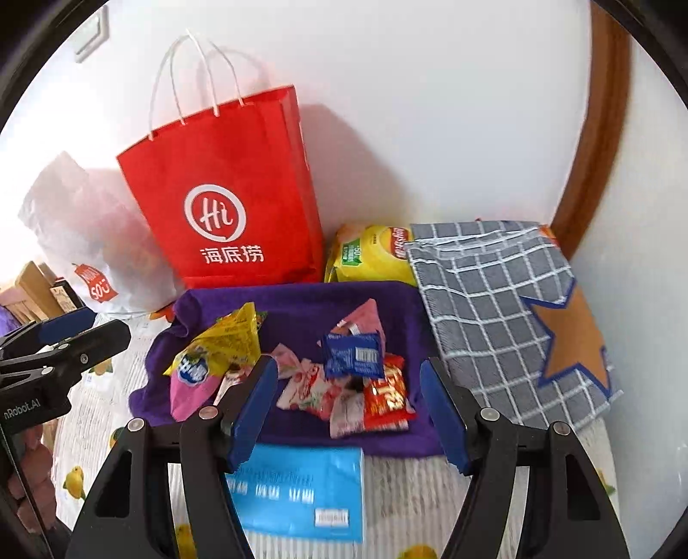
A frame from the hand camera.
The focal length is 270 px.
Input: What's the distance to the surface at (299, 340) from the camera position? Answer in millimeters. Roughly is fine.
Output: Approximately 328 mm.
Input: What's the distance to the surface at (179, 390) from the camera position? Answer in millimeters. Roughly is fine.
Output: Approximately 222 mm.
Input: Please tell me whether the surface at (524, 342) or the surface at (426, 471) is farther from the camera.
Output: The surface at (524, 342).
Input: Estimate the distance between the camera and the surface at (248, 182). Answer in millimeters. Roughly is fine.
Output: Approximately 244 mm.
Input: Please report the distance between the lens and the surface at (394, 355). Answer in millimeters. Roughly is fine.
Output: Approximately 275 mm.
